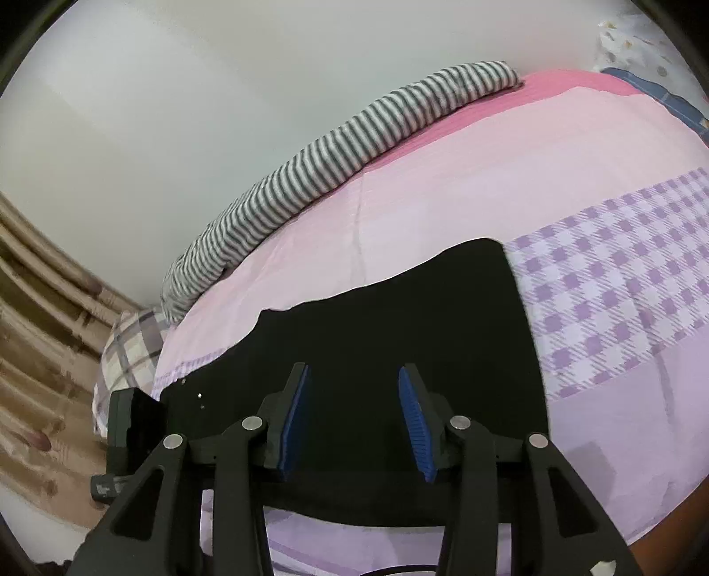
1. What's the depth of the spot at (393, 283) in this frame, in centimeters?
25.3 centimeters
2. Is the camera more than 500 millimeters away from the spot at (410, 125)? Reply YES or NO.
NO
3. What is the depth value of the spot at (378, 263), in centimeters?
29.1 centimeters
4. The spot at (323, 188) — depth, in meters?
0.453 meters
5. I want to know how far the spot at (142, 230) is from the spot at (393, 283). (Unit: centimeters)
84.7 centimeters
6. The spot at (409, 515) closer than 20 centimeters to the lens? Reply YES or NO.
YES
